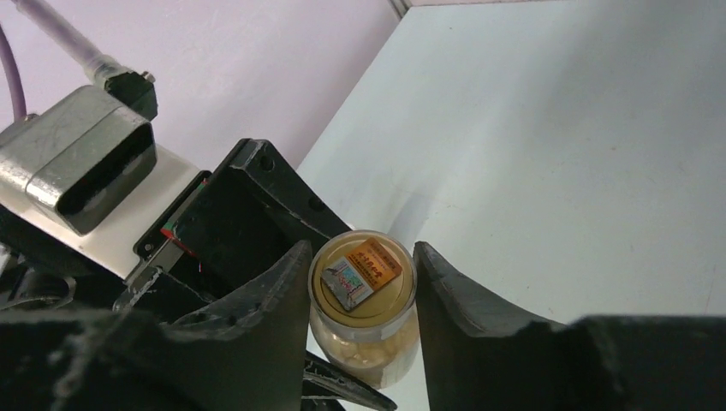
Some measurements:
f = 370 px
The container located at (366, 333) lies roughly 39 millimeters from the fingertips.
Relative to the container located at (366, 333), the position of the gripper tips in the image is higher.
